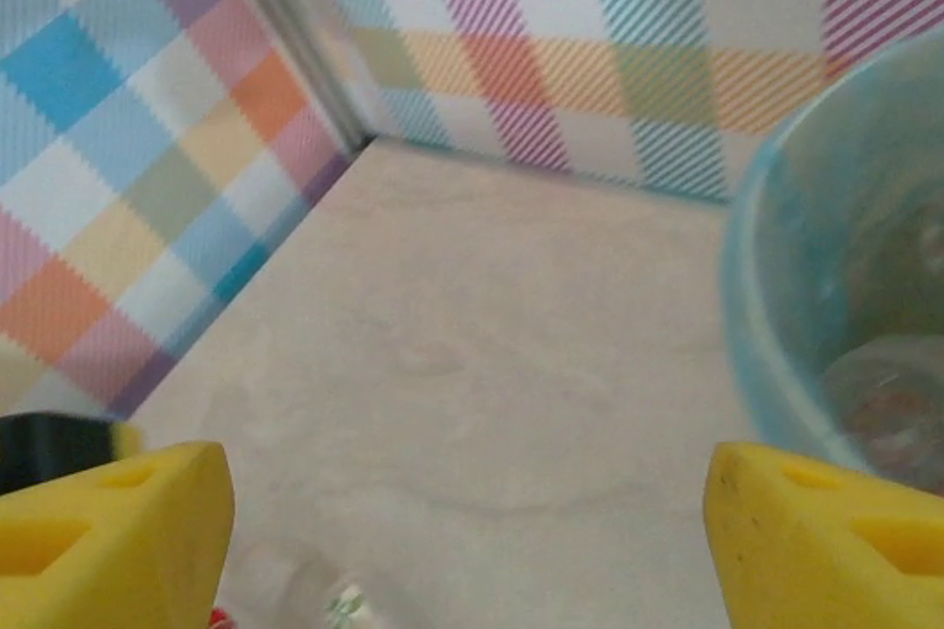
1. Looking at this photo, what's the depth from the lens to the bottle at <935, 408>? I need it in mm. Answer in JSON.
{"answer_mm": 234}
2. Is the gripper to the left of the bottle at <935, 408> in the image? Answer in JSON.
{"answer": true}
